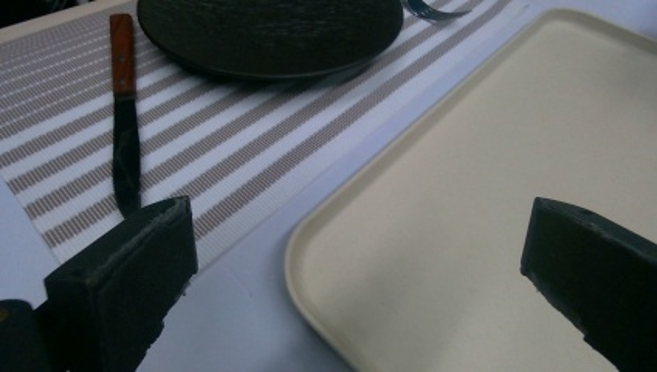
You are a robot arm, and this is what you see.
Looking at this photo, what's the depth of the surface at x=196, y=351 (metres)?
0.142 m

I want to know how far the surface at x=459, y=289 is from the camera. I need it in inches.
6.5 in

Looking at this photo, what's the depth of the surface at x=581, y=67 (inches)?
11.2 in

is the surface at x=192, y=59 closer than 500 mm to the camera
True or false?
true

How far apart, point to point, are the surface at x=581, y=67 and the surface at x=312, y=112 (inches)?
9.4 in

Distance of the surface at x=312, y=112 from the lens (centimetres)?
23.1 cm

